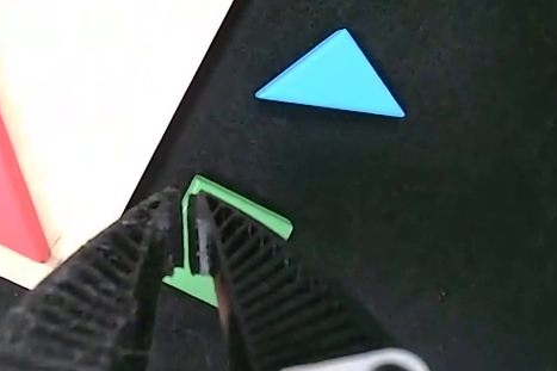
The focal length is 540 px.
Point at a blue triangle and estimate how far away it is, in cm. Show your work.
Pixel: (336, 78)
Edge pixels: (329, 108), (340, 30)
Size in pixels = √((340 − 329)² + (108 − 30)²) = 79 px
True size ≈ 2.4 cm
Distance from the camera = focal length × true size ÷ size in pixels = 540 × 2.4 ÷ 79 = 16.4 cm
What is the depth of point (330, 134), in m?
0.176
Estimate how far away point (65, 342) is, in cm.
8.4
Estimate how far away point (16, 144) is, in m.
0.167
